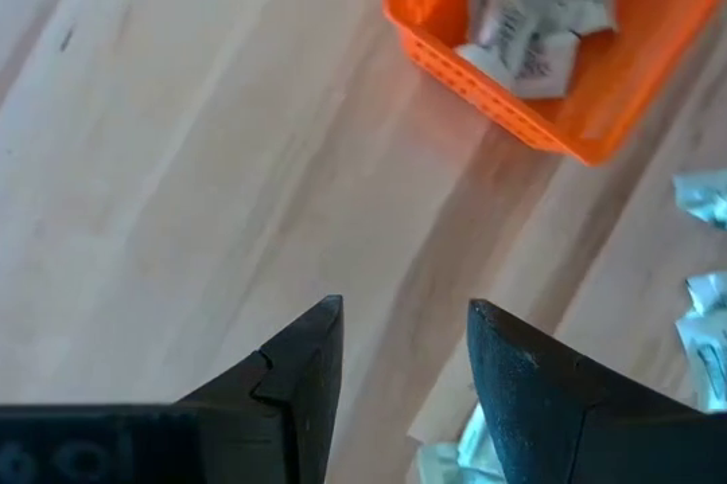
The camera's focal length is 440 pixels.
Would a person facing the camera need to reach to their left to get the packet at [714, 335]?
Yes.

To find the orange bin at [579, 125] in a copy of this photo flipped top-to-bottom, should you look on the right or left?
Right.

If you covered the half of the photo that doesn't show the packet at [714, 335], which half would stay visible, right or left?
Right.

